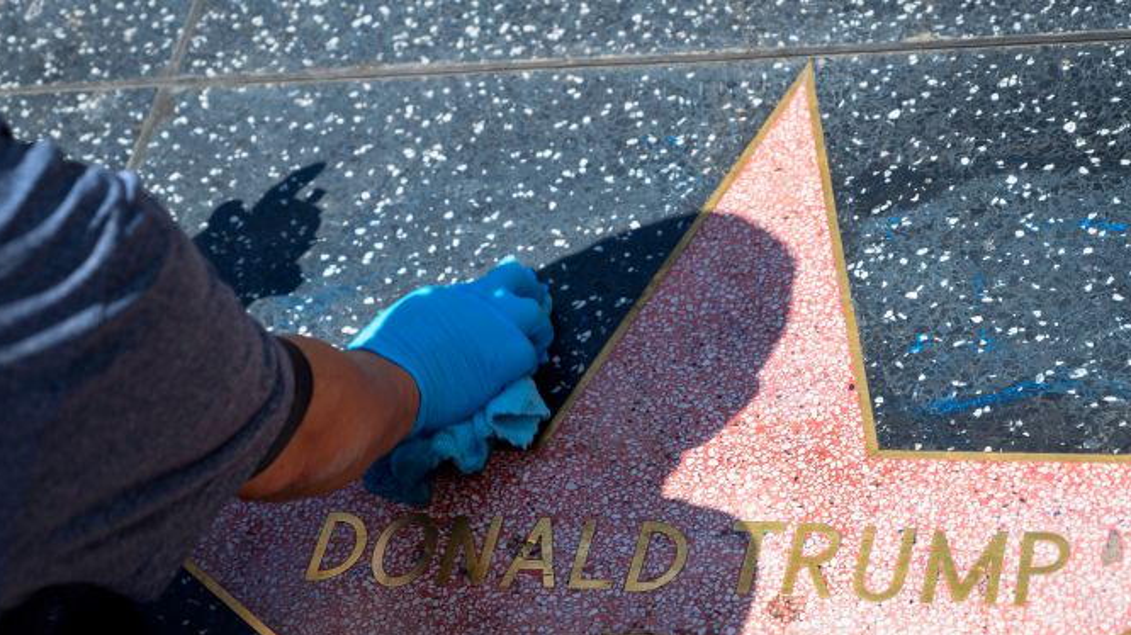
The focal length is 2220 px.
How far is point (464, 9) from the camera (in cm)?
166.0
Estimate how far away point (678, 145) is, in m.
1.516
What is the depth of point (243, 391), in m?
1.110
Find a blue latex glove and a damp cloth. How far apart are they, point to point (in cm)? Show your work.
Blue latex glove: pixel (464, 340), depth ≈ 134.4 cm
Damp cloth: pixel (459, 443), depth ≈ 135.6 cm
Gap in the image plane ≈ 6.2 cm
Depth gap = 135.6 - 134.4 = 1.2 cm
Straight-line distance = sqrt(gap in the image plane^2 + depth gap^2) = sqrt(6.2^2 + 1.2^2) = 6.3 cm
